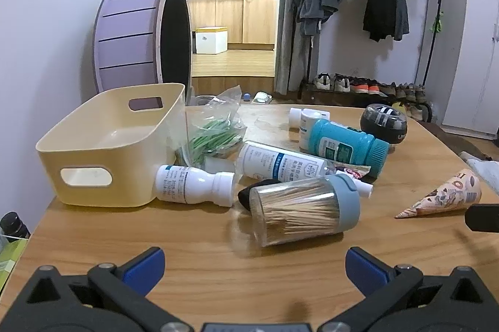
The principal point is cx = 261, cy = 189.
- Find the black gyro ball in the camera frame (x right, y down, z forward) and report its coordinates in inches.
= 7.1, -3.4, 13.6
- Along the camera axes (x right, y down, z forward), how far is the toothpick jar from the camera in each direction? Give signed values in inches.
= 1.4, 0.8, 8.1
